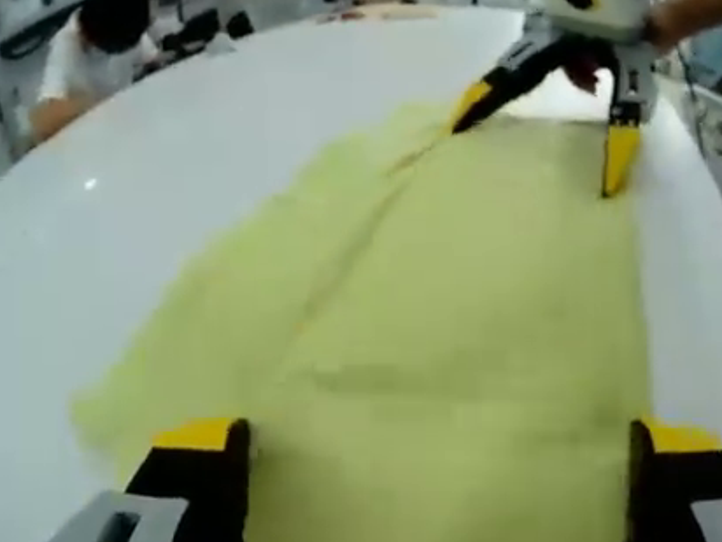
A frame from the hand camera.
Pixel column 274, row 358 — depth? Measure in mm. Looks like 146 mm.
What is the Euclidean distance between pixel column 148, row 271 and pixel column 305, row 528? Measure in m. The distance is about 0.172 m.
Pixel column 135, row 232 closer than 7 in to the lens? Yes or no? no
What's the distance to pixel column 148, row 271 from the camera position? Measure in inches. Somewhere near 7.9 in.
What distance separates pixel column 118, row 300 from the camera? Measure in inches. Around 7.2 in.
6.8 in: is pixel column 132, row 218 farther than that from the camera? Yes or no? yes
